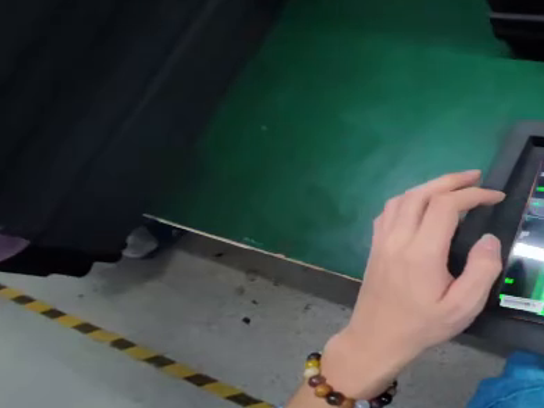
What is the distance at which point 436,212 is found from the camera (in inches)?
9.42

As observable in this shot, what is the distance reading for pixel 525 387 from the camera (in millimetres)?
377

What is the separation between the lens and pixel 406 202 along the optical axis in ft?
0.879

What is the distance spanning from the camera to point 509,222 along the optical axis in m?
0.287

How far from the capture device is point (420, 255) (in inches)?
9.39

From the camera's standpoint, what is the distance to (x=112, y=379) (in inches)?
67.05

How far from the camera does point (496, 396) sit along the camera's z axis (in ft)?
1.290
